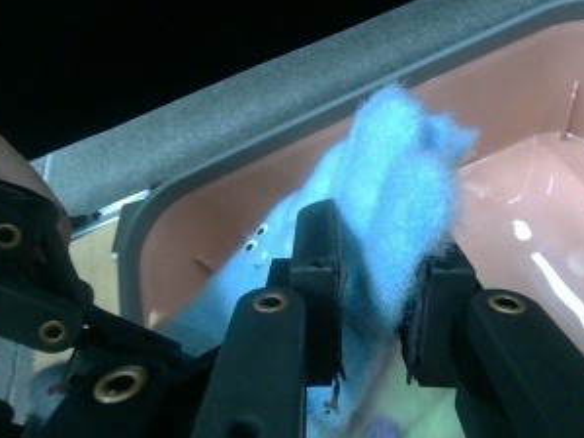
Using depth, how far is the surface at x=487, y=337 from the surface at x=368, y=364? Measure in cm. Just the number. 2.7
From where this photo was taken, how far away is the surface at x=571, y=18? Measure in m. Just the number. 0.197
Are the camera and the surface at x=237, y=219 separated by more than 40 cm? No.
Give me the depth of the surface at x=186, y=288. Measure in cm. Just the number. 23.6
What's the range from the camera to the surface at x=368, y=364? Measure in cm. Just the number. 8.1
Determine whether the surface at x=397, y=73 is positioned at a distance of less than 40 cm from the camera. Yes.
